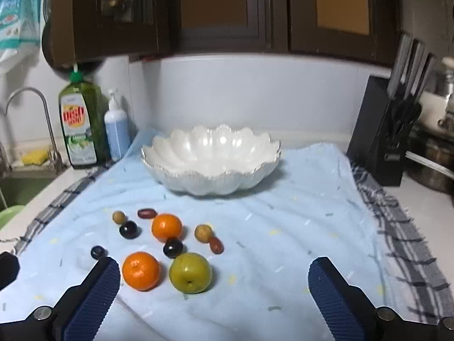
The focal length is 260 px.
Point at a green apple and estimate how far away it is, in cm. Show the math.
Location: (190, 273)
Edges: (172, 261), (210, 286)
Span in the image = sqrt((210 - 172)^2 + (286 - 261)^2) = 45 px
True span ≈ 4.9 cm
Depth = focal length * true span / span in the image = 260 * 4.9 / 45 = 28.3 cm
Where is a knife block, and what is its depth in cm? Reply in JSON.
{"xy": [386, 143], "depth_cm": 45.6}
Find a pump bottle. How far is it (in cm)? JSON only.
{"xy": [116, 130], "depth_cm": 60.6}
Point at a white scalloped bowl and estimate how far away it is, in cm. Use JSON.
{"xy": [211, 160], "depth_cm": 61.1}
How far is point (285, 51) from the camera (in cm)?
61.1
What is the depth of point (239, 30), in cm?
66.7
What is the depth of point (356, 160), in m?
0.566
